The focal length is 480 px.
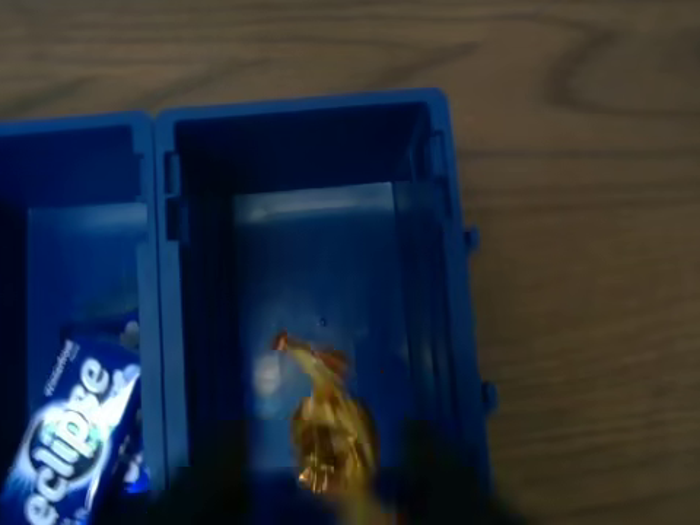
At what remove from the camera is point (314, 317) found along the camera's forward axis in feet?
0.791

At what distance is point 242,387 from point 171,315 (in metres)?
0.087

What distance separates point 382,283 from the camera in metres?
0.242

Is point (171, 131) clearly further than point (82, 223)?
No

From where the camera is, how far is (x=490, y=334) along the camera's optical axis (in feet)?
0.822

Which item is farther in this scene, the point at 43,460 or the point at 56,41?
the point at 56,41

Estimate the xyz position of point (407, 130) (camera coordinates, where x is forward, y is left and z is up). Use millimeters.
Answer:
(196, -23, 54)

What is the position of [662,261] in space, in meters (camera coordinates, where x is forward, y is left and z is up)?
(0.260, -0.168, 0.000)

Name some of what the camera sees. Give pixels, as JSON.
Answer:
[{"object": "gold-wrapped candy", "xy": [331, 428]}]

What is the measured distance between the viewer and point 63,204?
23.3 centimetres

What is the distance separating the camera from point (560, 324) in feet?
0.831

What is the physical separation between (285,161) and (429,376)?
11.2cm

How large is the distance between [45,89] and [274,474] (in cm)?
23.7

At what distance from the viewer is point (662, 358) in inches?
10.01

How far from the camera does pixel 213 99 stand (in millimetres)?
257

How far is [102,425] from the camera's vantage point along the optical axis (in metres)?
0.185

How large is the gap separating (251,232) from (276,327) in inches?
1.96
